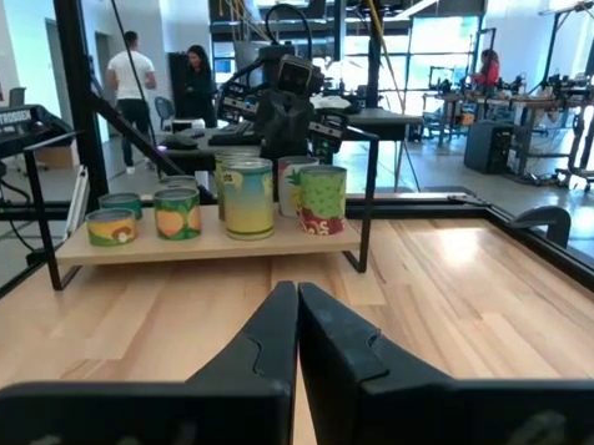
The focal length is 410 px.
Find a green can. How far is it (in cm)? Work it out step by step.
Position in the image: (246, 172)
Edges: (225, 199), (272, 199)
Size in the image = 272 − 225 = 47 px
Actual size ≈ 6.3 cm
Distance from the camera = focal length × actual size ÷ size in the image = 410 × 6.3 ÷ 47 = 55.0 cm
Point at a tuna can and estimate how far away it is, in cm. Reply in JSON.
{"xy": [110, 222], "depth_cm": 53.5}
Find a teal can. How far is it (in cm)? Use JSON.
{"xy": [127, 201], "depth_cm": 60.5}
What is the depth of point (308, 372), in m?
0.090
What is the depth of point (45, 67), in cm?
500.3
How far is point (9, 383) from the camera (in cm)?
35.5
